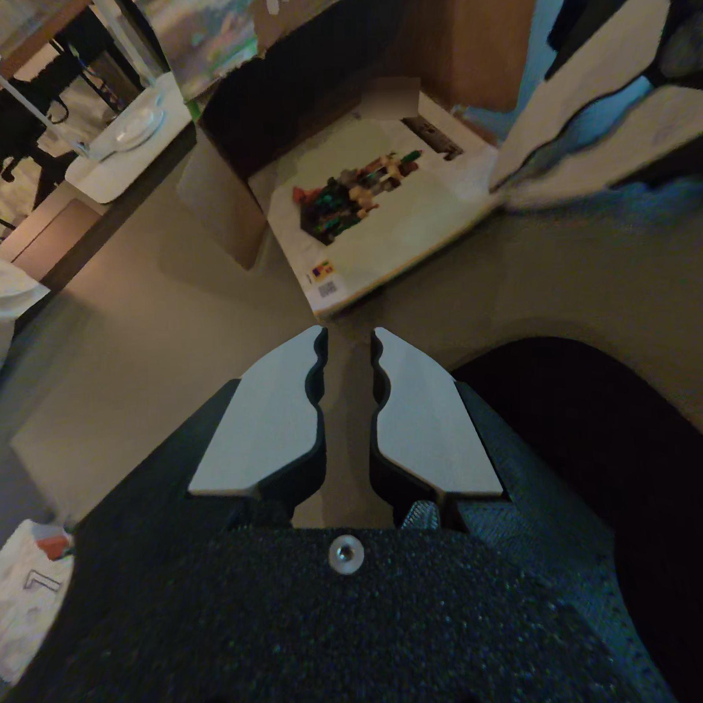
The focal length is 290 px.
> Nearer to camera: point [661, 210], or point [392, 347]?
point [392, 347]
> When you look at this photo, can you tell me which of the two, point [275, 357] or point [180, 210], is positioned farther away from the camera that took it?
point [180, 210]
> Work out which of point [78, 89] and point [423, 240] is closer to the camera.
point [423, 240]
> Quick check: how far is point [275, 357] from point [78, 89]? Answer in millimeters. Number only.
4021
> how far is it point [423, 240] to point [392, 347]
Answer in millimeters. Number only.
121
> Please estimate how far point [180, 210] lies from point [382, 160]. Answer in millimeters. Number only.
221
